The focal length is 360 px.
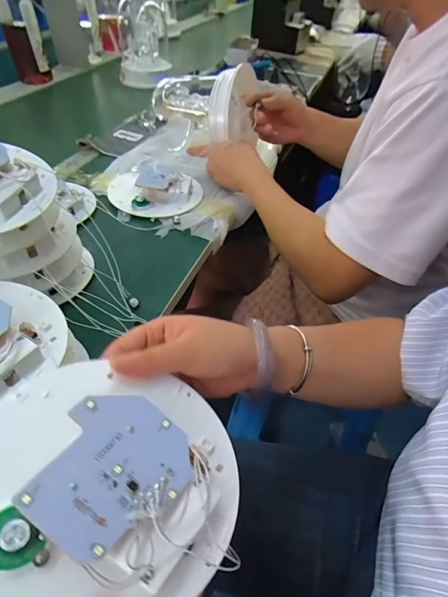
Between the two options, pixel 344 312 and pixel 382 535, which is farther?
pixel 344 312

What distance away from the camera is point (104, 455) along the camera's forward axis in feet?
0.596

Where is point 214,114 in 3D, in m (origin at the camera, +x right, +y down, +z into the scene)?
(-0.014, -0.287, 0.614)

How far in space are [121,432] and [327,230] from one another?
353 millimetres

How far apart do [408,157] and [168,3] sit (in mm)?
1365

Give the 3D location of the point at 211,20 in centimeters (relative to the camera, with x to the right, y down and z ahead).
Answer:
(-4.9, -114.9, 167.6)

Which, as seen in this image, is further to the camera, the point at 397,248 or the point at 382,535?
the point at 397,248

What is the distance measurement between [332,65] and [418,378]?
1.241 metres

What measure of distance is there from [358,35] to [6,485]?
148.1cm

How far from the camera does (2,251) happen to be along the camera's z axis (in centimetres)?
37.7

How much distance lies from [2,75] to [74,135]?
1.024 ft

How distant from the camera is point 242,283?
0.938 metres

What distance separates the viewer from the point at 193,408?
9.55 inches

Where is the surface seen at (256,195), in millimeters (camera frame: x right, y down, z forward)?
(45, -139, 519)

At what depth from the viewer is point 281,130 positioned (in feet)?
2.027

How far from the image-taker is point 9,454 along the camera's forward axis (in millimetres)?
193

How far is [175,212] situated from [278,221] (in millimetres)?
184

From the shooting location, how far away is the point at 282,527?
1.126 feet

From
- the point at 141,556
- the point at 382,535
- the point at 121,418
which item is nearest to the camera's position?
the point at 141,556

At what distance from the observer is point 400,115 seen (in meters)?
0.362

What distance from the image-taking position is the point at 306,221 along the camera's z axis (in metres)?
0.468

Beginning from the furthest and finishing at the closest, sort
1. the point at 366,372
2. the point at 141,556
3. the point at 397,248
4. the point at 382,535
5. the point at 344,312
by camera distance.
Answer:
the point at 344,312 > the point at 397,248 > the point at 366,372 > the point at 382,535 > the point at 141,556
